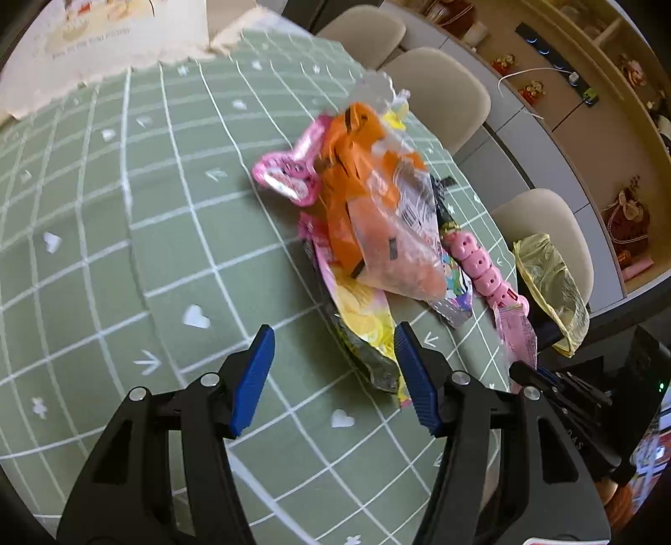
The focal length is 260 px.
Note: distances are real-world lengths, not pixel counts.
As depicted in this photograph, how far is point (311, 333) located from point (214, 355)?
6.1cm

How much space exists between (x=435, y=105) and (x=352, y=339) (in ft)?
2.925

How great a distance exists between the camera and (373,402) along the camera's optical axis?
0.512 ft

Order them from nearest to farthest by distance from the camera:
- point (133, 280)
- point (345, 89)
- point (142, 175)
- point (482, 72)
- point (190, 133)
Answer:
point (133, 280) → point (142, 175) → point (190, 133) → point (345, 89) → point (482, 72)

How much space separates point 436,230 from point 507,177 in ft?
2.767

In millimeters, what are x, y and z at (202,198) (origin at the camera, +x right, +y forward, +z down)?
(-91, 160, -48)

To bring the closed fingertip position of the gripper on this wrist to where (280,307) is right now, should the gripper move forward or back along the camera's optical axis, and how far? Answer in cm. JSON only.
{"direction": "forward", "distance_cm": 2.6}

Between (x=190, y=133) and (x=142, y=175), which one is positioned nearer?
(x=142, y=175)

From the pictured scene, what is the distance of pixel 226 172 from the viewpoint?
6.93 inches

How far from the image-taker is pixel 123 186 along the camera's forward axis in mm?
132

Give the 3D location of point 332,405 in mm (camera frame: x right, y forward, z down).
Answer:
(0, 144, 86)

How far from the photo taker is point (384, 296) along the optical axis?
6.94 inches

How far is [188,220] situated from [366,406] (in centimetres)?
17.1

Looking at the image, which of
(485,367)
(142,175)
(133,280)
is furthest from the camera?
(485,367)

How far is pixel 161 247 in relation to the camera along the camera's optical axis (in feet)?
0.443

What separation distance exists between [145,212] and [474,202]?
403mm

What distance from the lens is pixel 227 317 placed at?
14.0 centimetres

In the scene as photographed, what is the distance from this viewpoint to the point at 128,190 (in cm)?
13.3

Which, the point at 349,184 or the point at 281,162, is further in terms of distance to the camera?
the point at 281,162

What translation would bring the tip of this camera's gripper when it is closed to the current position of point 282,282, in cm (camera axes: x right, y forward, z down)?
(-3.2, 3.3, -2.5)

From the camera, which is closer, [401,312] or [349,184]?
[349,184]

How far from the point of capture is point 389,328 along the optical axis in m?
0.172

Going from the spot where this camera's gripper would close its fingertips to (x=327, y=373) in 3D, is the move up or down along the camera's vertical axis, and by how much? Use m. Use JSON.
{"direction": "down", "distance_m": 0.032}

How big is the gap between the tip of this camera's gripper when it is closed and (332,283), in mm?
30

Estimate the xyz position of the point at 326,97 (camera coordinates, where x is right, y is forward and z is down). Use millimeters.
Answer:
(-8, 283, -222)

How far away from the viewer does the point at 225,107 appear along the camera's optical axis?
0.665 feet

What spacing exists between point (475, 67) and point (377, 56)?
41.1cm
